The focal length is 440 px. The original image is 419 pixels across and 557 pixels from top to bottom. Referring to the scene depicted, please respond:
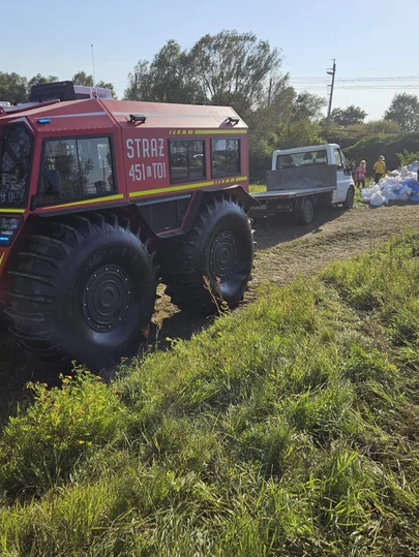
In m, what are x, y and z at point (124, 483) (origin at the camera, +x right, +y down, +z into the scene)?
(-0.45, 1.09, 2.33)

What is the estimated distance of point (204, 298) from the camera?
18.4ft

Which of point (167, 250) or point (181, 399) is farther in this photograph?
point (167, 250)

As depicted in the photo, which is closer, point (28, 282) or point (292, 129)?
point (28, 282)

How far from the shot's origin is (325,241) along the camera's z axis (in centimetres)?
965

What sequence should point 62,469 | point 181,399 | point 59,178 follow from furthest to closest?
point 59,178
point 181,399
point 62,469

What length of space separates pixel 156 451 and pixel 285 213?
933 centimetres

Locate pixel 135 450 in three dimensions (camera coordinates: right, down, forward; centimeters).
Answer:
(-47, 109, 279)

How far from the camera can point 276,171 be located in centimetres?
1276

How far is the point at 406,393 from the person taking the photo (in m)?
3.22

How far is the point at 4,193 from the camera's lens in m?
3.98

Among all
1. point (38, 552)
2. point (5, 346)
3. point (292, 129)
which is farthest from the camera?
point (292, 129)

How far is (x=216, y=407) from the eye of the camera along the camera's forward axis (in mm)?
3219

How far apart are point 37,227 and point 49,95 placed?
172 centimetres

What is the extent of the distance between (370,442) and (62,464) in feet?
6.18

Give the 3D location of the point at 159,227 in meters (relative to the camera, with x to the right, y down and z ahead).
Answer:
(-0.59, -0.60, 5.28)

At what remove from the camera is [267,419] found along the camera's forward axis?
2.94 m

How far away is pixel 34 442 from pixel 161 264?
3.25m

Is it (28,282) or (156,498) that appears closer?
(156,498)

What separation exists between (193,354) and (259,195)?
8.01 m

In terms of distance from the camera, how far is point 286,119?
110 ft

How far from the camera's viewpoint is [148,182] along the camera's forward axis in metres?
4.99

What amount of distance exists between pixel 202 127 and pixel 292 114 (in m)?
31.4
